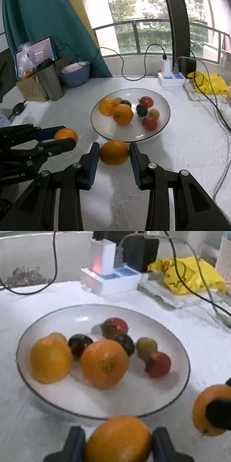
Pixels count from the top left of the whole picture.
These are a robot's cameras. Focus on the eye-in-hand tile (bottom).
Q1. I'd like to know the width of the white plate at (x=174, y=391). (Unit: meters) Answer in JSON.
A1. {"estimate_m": 0.172}

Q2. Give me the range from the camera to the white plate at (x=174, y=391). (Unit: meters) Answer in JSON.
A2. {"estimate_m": 0.226}

